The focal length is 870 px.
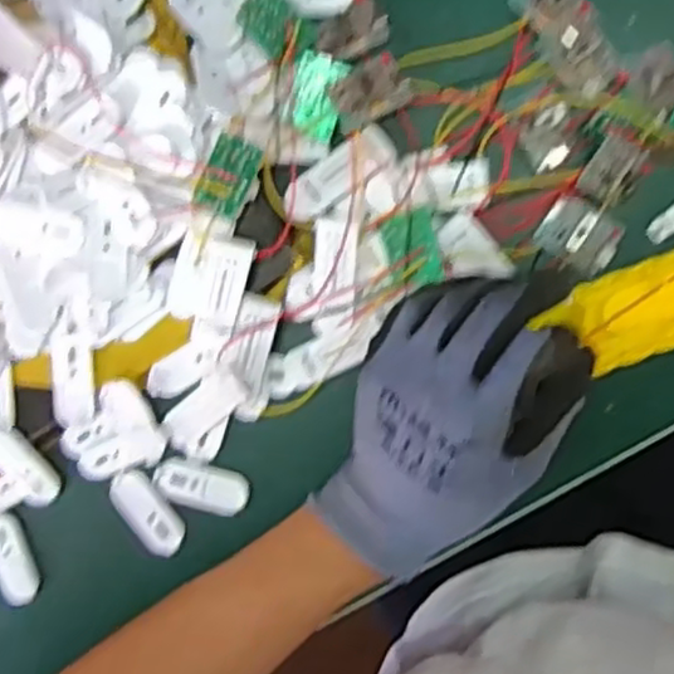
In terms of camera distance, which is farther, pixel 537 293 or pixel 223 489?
pixel 223 489

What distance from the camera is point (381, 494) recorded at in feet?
1.300

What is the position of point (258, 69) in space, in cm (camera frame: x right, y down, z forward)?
(-3.8, -12.8, 42.3)

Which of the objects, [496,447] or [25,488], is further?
[25,488]

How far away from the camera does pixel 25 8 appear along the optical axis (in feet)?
1.381

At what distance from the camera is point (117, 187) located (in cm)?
41.5

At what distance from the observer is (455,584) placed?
0.567 metres

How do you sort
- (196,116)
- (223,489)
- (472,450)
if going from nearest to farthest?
(472,450) → (196,116) → (223,489)

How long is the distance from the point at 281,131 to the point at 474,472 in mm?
185

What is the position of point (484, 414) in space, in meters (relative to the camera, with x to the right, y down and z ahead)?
(0.061, 0.032, 0.360)

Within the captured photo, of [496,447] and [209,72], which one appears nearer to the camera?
[496,447]

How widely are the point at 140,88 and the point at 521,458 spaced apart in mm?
245

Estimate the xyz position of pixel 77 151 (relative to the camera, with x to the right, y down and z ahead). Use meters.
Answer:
(-0.123, -0.087, 0.414)

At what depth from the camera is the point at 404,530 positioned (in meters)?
0.391

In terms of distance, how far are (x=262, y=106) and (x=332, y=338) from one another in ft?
0.383

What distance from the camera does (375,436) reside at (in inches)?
15.56

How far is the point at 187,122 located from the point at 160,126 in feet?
0.043

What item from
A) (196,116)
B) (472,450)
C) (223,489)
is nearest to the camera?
(472,450)

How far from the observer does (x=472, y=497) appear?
0.378m

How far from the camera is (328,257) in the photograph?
422mm

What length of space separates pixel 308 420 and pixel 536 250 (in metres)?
0.142

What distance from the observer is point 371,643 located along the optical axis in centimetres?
62.2

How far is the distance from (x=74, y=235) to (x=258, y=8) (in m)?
0.138
